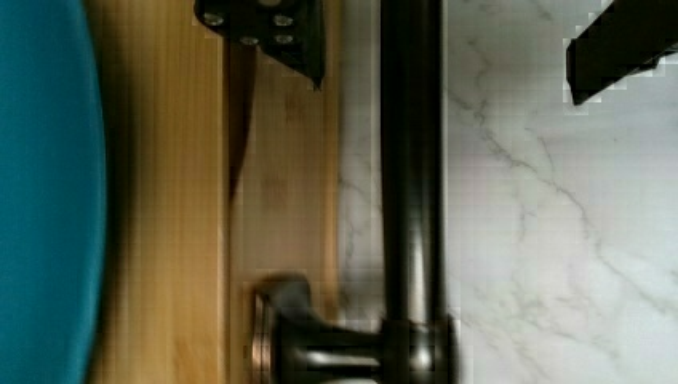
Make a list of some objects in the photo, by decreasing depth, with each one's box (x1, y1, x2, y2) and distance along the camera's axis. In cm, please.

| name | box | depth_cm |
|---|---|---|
| black metal handle | [253, 0, 456, 384] | 15.7 |
| blue plate | [0, 0, 106, 384] | 13.9 |
| wooden drawer | [85, 0, 339, 384] | 13.4 |

